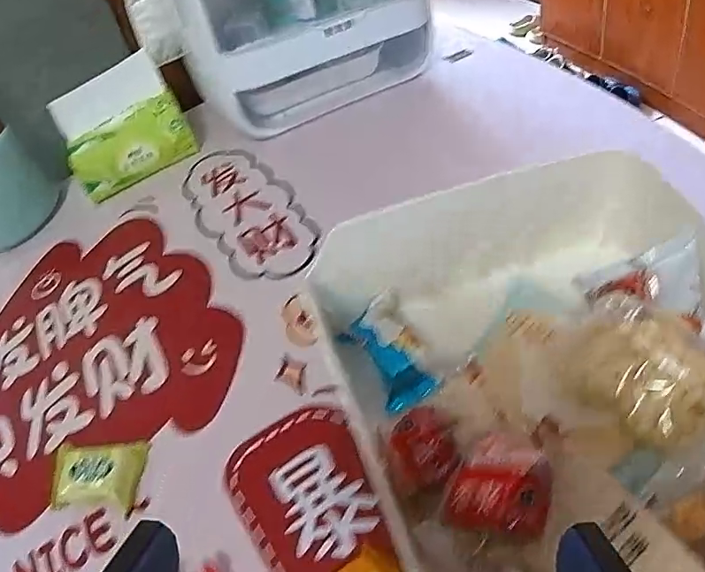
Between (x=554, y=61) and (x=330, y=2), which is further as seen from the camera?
(x=554, y=61)

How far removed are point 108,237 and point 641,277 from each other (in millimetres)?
462

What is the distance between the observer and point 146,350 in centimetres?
39.4

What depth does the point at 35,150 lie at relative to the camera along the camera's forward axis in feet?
1.924

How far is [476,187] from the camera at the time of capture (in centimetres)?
32.4

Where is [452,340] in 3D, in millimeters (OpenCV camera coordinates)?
(65, 35, 349)

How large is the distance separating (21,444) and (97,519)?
0.110 meters

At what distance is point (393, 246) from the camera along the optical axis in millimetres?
334

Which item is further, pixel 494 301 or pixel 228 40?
pixel 228 40

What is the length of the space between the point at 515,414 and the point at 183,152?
445mm

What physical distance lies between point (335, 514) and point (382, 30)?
0.453 meters

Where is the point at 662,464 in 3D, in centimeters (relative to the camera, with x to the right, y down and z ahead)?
(16.2, 8.6, 23.8)

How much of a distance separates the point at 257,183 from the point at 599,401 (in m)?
0.365

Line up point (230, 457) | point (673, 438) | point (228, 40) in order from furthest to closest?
point (228, 40) → point (230, 457) → point (673, 438)

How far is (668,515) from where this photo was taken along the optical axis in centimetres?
21.6

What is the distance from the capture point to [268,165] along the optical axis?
52.3cm

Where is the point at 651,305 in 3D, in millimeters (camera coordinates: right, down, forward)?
(166, 5, 272)

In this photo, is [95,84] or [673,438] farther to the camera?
[95,84]

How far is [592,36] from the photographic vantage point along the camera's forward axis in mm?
1812

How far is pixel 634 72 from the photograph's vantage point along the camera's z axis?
173.2cm

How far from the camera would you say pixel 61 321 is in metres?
0.436

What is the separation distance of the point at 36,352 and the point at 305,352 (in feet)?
0.822

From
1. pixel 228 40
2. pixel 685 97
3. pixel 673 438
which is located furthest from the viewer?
pixel 685 97
